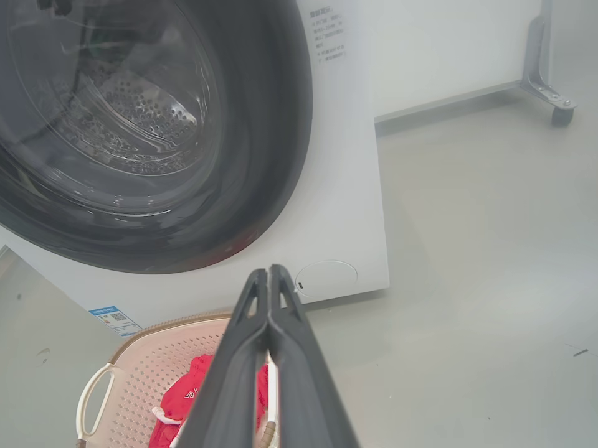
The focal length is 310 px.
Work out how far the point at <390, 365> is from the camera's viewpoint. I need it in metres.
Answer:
0.474 m.
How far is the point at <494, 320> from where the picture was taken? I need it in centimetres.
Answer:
46.7 cm.
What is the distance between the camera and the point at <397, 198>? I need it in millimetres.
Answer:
738 mm.
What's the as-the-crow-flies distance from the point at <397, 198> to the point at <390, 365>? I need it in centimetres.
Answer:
39.1 cm.
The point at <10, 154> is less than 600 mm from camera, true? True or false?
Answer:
True.
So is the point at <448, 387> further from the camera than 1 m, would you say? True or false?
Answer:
False.
